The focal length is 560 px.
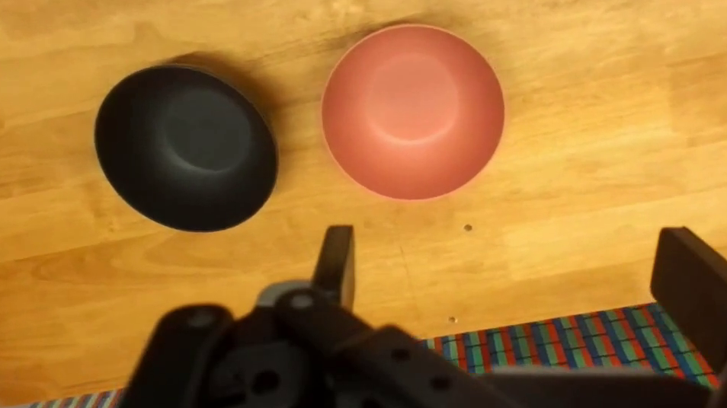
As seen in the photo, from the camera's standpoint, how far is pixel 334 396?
0.100 meters

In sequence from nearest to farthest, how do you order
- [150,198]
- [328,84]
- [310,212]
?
1. [328,84]
2. [150,198]
3. [310,212]

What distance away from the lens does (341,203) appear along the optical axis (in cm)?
63.0

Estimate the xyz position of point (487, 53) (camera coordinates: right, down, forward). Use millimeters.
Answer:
(122, -148, 539)

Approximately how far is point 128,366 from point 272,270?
25.7 cm

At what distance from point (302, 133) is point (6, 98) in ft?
0.994

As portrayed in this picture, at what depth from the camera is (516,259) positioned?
0.650 m

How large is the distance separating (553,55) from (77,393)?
2.457ft

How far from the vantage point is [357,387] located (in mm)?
93

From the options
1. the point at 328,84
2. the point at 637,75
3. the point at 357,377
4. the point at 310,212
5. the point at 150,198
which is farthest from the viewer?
the point at 310,212

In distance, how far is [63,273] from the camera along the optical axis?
701 millimetres

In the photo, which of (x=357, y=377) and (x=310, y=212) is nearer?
(x=357, y=377)

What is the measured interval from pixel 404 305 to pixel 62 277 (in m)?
0.414

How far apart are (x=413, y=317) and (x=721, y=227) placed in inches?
14.66

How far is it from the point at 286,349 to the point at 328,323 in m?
0.012

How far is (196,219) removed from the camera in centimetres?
58.8

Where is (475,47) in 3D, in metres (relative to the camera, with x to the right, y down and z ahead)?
(0.100, -0.141, 0.492)

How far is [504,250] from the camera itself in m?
0.645

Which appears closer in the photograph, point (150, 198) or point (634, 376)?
point (634, 376)

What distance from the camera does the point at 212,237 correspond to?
26.09 inches

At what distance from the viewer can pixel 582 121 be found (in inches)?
22.23

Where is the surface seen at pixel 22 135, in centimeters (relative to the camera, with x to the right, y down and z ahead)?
(-36.0, -7.3, 61.6)

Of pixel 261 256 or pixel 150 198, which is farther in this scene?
pixel 261 256
